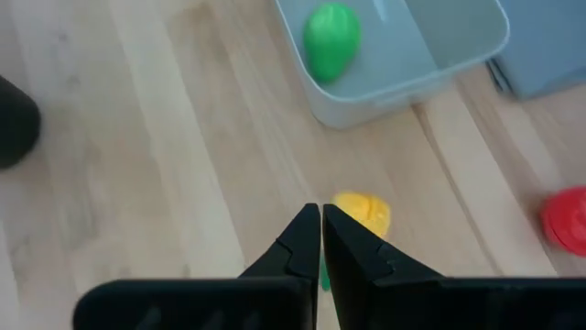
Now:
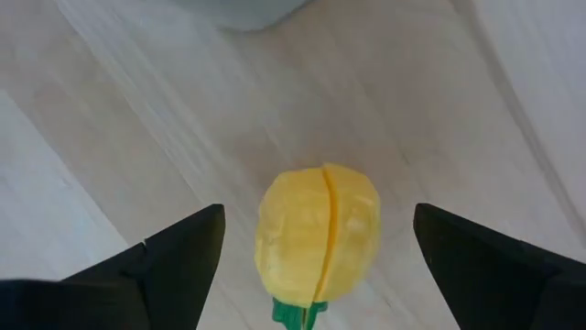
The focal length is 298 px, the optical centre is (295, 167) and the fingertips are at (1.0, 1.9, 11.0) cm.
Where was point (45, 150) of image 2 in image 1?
[207, 161]
